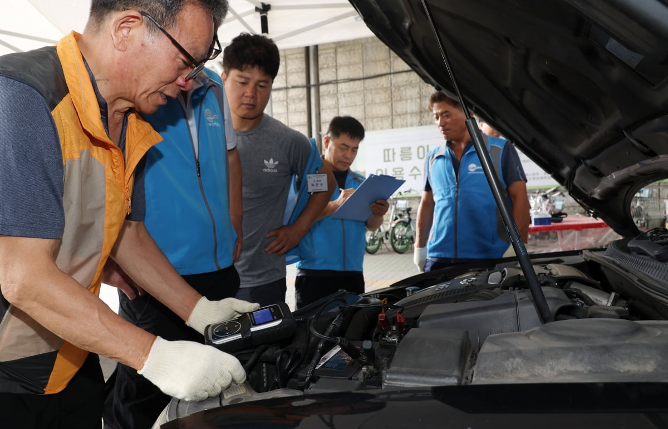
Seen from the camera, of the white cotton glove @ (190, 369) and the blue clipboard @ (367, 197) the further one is the blue clipboard.
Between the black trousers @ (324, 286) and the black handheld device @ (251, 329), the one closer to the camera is the black handheld device.
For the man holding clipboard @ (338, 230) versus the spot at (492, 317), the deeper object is the man holding clipboard @ (338, 230).
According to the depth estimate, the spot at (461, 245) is 2.49 meters from the camera.
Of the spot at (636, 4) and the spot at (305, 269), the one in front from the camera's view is the spot at (636, 4).
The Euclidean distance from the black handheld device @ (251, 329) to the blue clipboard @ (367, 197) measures 1.14 meters.
